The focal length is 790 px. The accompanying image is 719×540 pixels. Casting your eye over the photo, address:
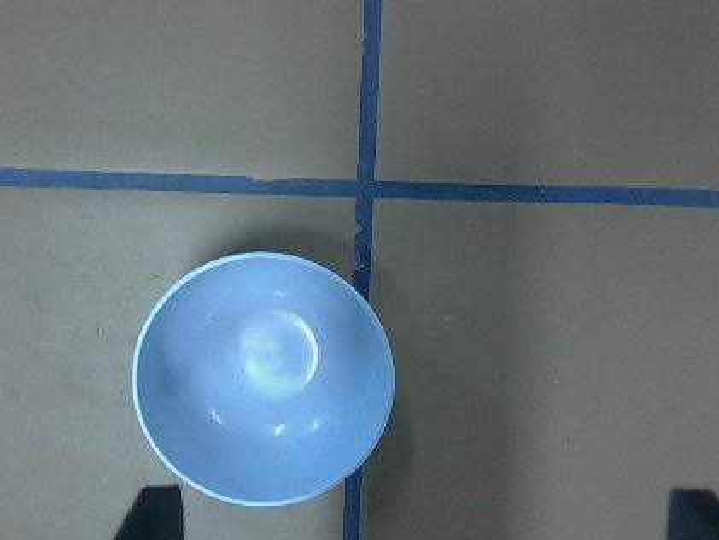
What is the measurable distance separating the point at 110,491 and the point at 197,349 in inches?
4.35

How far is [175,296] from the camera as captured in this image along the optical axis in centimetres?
40.9

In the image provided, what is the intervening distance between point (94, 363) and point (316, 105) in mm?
199

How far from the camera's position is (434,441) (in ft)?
1.567

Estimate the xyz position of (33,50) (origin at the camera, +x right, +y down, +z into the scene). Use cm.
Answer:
(-18.1, -12.2, 43.1)

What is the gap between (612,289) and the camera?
1.523 ft

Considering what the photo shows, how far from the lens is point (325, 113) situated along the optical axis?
17.44 inches

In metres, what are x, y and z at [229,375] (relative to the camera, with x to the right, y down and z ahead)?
(-0.075, 0.061, 0.456)

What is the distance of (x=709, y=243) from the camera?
461mm

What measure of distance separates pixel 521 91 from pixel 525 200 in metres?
0.061

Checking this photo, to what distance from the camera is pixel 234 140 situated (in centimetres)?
44.4

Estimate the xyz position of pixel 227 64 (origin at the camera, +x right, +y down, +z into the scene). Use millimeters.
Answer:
(-73, -115, 436)

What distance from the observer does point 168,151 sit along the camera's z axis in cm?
44.3

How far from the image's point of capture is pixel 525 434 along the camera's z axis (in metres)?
0.477

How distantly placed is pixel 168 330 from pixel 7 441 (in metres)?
0.134

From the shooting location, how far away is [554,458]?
1.576ft

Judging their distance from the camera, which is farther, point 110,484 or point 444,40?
point 110,484

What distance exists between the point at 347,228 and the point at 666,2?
216mm

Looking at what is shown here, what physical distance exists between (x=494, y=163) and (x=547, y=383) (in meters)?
0.134

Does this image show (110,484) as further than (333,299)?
Yes

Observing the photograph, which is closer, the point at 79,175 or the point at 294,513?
the point at 79,175
